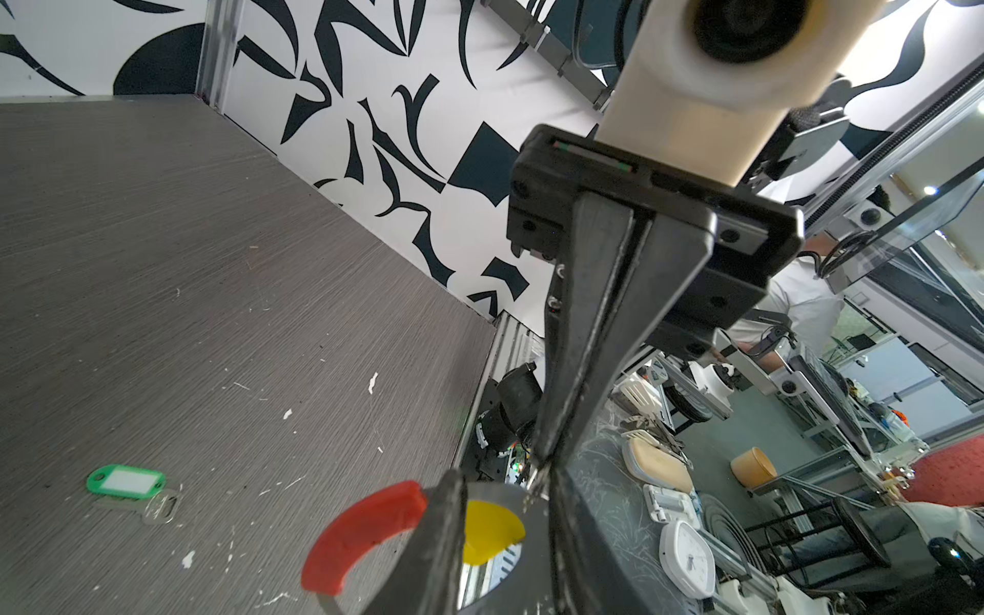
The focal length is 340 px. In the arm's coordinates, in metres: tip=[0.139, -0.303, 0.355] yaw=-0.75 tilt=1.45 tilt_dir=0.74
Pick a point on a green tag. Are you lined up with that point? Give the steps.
Green tag: at (121, 481)
Where the gripper would land, going straight down: below the picture
Error right in the picture ≈ -0.157 m
Error up in the picture ≈ 0.105 m
Picture right, in the arm's axes = (cos(yaw), sin(yaw)) = (cos(-0.75), sin(-0.75)) = (0.732, -0.682)
Picture up, in the arm's axes = (-sin(yaw), cos(yaw)) = (0.682, 0.732)
Move = error right * picture right + error up * picture up = -0.157 * (0.732, -0.682) + 0.105 * (0.682, 0.732) = (-0.043, 0.184) m
Goal = tip + move = (0.139, -0.303) + (-0.043, 0.184) = (0.096, -0.119) m
Length of the move = sqrt((-0.043)^2 + 0.184^2) = 0.189 m
Lined up (within 0.02 m)? 0.189 >= 0.02, so no
